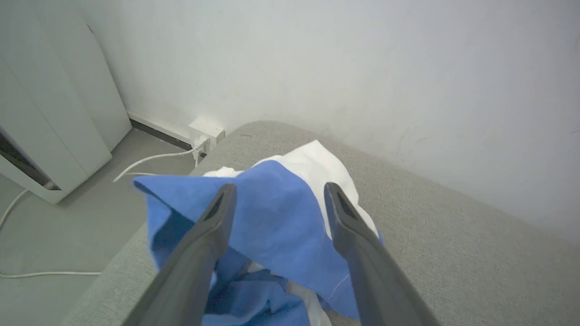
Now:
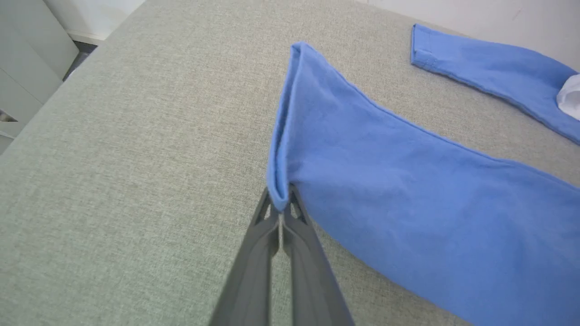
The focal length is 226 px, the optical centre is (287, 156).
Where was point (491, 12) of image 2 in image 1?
[507, 182]
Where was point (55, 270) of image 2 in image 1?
out of view
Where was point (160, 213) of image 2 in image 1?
out of view
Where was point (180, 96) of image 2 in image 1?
hidden
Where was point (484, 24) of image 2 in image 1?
[500, 189]
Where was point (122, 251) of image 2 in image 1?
out of view
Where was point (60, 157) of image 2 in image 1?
out of view
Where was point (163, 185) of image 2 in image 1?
out of view
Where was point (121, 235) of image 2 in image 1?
out of view
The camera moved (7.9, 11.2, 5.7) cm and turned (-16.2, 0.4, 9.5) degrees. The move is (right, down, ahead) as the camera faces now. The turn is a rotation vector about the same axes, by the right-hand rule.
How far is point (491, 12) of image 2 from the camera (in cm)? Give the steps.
Match in image 1: (507, 182)
Lens distortion: too large to triangulate
Estimated depth ≈ 38.0 cm
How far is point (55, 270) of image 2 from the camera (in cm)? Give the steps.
Match in image 1: out of view, so can't triangulate
Estimated depth ≈ 12.6 cm
